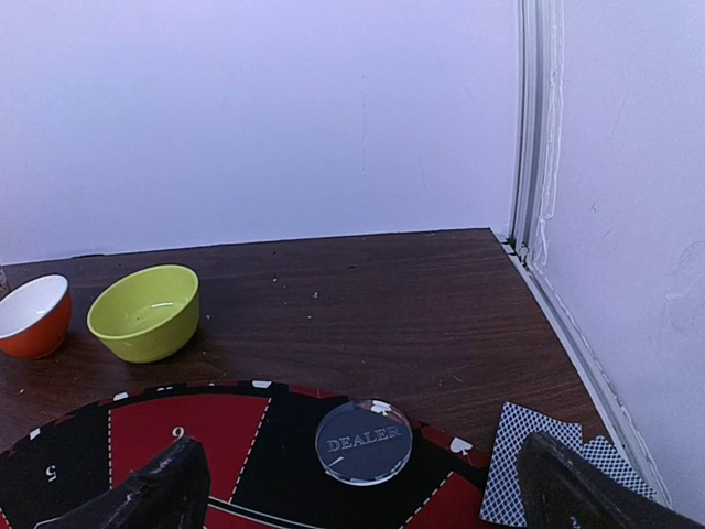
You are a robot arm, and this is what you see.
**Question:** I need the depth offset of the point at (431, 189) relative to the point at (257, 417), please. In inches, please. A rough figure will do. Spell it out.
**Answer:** Nine inches

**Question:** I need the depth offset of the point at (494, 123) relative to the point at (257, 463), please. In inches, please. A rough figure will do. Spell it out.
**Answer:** Eight inches

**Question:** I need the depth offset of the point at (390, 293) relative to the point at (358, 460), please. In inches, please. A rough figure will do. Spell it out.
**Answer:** Six inches

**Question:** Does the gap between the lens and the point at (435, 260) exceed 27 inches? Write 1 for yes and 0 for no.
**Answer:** 0

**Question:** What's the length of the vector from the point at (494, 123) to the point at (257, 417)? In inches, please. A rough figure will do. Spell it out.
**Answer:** Sixteen inches

